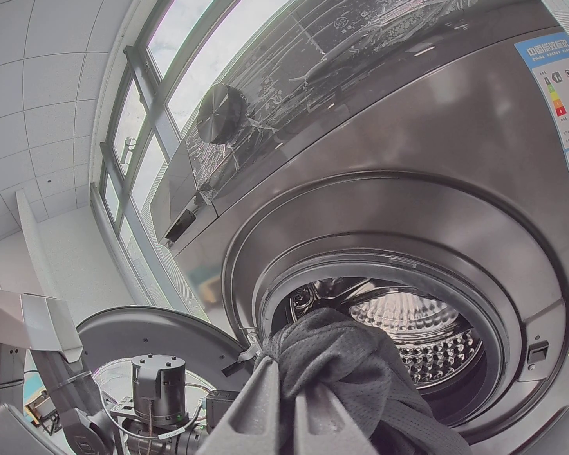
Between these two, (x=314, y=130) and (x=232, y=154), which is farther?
(x=232, y=154)

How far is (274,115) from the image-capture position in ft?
0.523

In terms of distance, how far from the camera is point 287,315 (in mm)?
333

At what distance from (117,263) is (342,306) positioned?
4353mm

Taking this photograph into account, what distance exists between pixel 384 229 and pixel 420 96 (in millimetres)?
101

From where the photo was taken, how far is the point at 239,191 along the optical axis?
215 mm

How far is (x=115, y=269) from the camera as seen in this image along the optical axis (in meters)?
3.218

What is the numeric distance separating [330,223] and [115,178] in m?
3.191

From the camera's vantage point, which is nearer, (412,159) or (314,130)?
(412,159)

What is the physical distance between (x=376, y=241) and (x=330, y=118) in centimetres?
10.4

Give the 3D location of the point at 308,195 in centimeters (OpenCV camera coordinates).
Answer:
(2.1, -2.8, 17.9)

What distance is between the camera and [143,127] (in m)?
1.539

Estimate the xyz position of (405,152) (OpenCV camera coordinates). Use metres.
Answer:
(0.082, -0.053, 0.125)

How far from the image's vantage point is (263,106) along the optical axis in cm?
16.2

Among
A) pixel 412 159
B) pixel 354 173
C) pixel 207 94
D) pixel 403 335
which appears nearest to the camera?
pixel 412 159

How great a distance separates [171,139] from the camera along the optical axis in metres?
1.385

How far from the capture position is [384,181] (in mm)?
141
